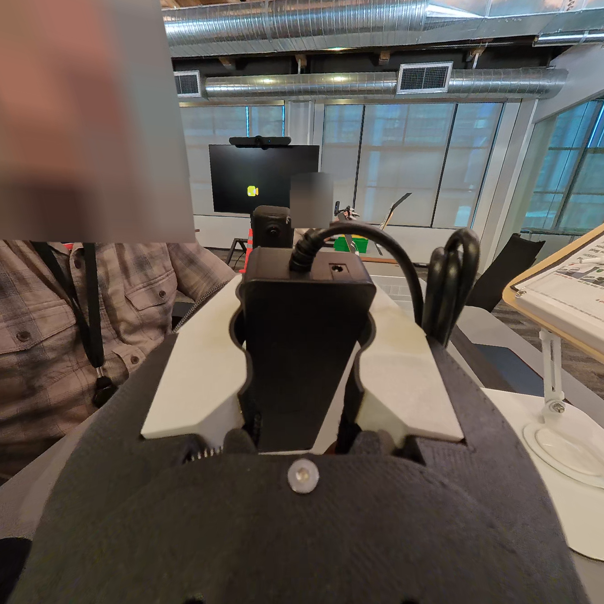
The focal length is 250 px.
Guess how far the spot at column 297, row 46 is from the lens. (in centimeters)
That's 283.8cm.
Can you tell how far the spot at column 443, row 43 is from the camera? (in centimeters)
324.4cm, roughly.
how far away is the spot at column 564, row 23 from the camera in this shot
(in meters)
Its depth is about 2.377m.
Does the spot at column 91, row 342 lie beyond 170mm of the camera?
yes
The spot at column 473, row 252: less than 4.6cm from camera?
no
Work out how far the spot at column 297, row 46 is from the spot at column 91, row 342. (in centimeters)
About 384.8cm.
